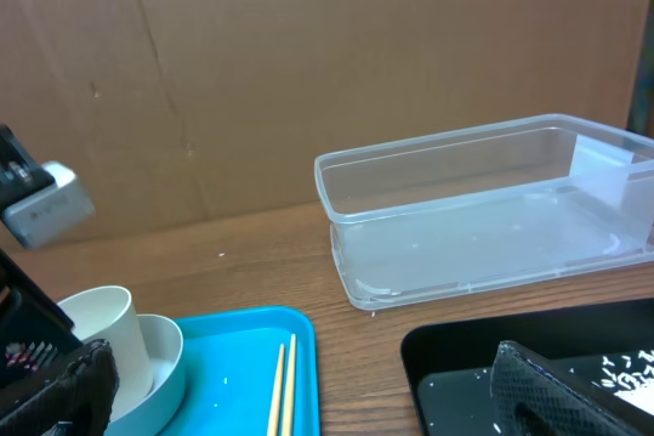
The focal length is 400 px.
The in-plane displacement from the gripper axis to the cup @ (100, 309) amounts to 16.3cm left and 12.5cm down.
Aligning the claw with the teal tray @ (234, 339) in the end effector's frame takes 6.5cm left and 18.9cm down.
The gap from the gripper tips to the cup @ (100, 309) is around 27.4cm.
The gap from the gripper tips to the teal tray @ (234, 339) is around 29.6cm.
